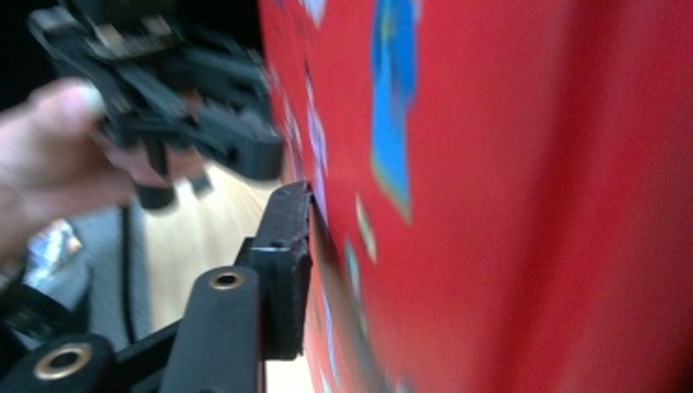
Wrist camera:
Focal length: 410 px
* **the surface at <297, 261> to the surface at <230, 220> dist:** 30.3 cm
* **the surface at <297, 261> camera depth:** 8.5 cm
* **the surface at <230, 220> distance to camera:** 37.1 cm
